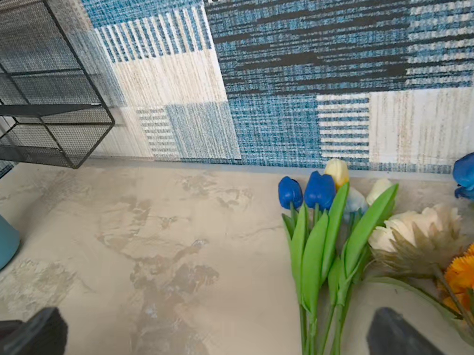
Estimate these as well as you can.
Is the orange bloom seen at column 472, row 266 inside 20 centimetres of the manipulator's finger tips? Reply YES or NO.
NO.
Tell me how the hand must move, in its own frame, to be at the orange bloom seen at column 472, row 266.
Right by 22.7 centimetres; down by 12.6 centimetres; forward by 14.2 centimetres.
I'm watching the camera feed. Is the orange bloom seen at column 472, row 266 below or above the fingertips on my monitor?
Above.
